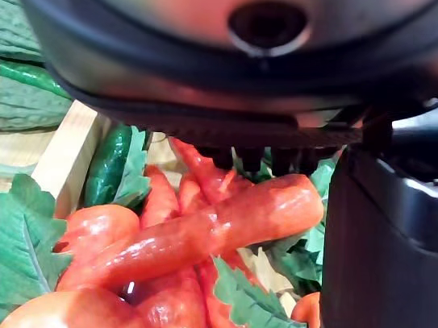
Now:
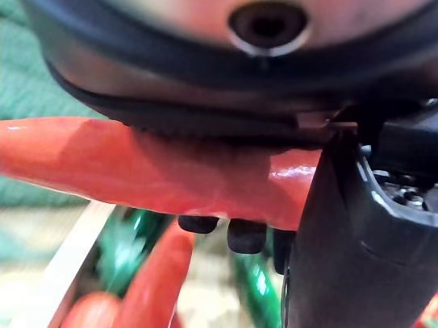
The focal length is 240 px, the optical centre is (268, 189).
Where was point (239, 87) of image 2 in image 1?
on the gripper
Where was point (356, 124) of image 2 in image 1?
on the gripper
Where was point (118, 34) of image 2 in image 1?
on the gripper
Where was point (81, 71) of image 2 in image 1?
on the gripper
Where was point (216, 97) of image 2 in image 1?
on the gripper
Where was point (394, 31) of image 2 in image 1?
on the gripper
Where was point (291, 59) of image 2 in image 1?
on the gripper
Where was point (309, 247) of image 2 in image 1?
on the gripper
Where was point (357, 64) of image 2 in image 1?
on the gripper
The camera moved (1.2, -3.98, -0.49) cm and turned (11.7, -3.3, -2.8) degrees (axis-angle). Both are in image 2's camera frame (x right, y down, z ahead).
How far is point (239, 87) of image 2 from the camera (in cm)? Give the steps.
In image 1: it moves with the camera, so can't triangulate
Depth by eye ~ 4.7 cm
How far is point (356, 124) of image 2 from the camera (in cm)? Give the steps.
In image 1: it moves with the camera, so can't triangulate
Depth by eye ~ 6.2 cm
